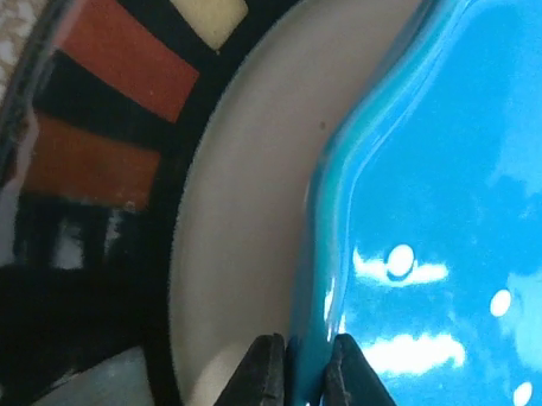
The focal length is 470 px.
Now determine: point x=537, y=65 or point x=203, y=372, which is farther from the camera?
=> point x=537, y=65
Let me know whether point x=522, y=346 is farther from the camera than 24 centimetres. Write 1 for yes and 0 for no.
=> 0
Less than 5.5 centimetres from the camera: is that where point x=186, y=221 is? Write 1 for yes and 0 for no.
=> 0
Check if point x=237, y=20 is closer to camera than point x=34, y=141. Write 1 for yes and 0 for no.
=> 0
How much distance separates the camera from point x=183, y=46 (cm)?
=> 8.0
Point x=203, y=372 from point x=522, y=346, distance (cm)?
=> 9.8
